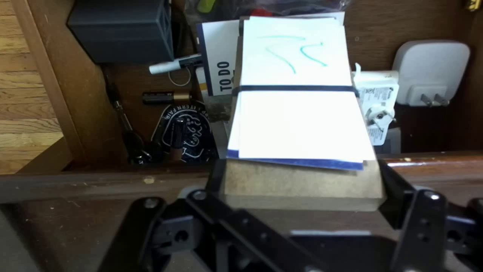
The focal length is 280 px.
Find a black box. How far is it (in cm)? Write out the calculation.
Location: (119, 27)
Endpoints: (72, 31), (171, 31)
Span in pixels = 171 − 72 = 99 px
Physical span ≈ 7.9 cm
Depth = focal length × physical span / span in pixels = 280 × 7.9 / 99 = 22.3 cm
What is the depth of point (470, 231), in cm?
11.1
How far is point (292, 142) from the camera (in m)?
0.155
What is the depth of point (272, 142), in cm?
15.5
